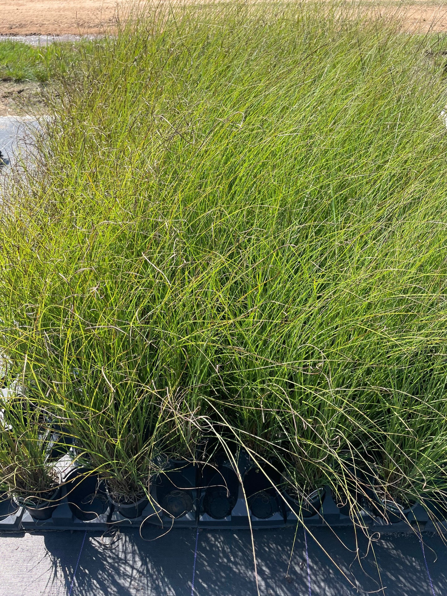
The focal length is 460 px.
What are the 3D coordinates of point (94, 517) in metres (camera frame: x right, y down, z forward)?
(-0.38, 0.65, 1.36)

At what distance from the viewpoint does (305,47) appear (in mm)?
2986

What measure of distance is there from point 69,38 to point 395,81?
4463 mm

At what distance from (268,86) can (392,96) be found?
667mm

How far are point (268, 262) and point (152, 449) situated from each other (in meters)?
0.68

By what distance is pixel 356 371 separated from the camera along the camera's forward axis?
125 cm

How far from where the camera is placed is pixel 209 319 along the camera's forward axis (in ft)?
4.31

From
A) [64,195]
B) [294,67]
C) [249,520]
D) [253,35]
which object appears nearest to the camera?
[249,520]

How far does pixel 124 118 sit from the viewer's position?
221 centimetres

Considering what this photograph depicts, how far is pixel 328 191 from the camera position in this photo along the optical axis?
184cm

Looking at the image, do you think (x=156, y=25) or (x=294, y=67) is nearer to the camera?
(x=294, y=67)

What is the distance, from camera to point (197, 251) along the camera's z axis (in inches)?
63.0

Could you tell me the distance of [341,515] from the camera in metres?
1.37

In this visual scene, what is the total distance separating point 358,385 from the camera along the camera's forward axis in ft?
4.48

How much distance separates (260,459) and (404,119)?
74.0 inches

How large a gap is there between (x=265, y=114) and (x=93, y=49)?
2132 mm

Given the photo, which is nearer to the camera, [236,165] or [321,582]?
[321,582]

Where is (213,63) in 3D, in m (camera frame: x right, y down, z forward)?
(-0.06, -1.38, 2.70)

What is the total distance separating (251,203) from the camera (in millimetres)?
1729

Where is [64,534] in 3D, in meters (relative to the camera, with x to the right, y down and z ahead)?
(-0.47, 0.70, 1.36)

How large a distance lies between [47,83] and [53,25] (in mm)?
2870

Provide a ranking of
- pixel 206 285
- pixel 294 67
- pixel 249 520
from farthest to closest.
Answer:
pixel 294 67, pixel 206 285, pixel 249 520

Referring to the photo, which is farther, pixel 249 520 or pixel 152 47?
pixel 152 47
